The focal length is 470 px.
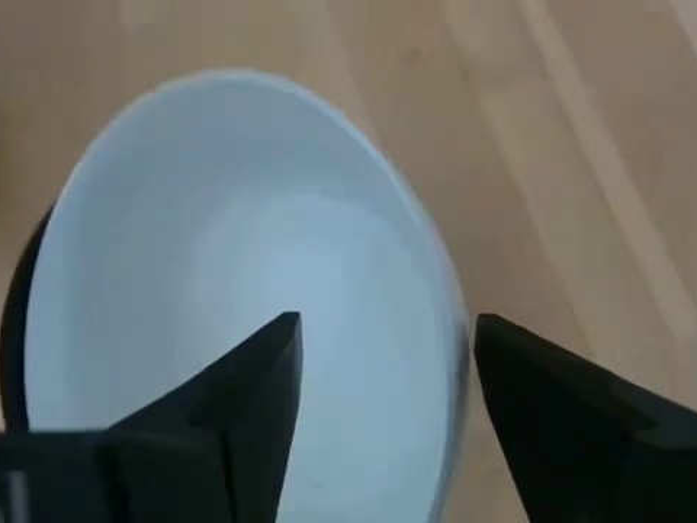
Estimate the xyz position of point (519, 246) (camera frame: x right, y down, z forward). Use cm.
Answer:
(7.3, -0.7, 20.1)

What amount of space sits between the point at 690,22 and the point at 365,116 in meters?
0.15

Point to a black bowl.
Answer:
(15, 334)

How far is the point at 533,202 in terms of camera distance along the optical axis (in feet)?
0.67

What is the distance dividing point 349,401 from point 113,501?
0.410 feet

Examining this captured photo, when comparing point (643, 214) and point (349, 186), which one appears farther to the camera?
point (643, 214)

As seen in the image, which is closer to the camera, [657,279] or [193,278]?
[193,278]

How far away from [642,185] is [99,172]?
21.0 centimetres

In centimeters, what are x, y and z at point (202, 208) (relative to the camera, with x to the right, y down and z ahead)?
(-5.0, -1.8, 16.0)

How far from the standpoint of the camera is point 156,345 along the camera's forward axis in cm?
17.0

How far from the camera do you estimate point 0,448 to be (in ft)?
0.11

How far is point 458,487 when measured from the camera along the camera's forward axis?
193mm

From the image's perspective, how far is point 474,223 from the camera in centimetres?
20.4

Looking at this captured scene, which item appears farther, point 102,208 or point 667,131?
point 667,131

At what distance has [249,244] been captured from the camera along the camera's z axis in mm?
167

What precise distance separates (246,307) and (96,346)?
0.05m

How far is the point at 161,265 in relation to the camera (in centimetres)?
16.7

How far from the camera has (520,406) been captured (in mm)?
85
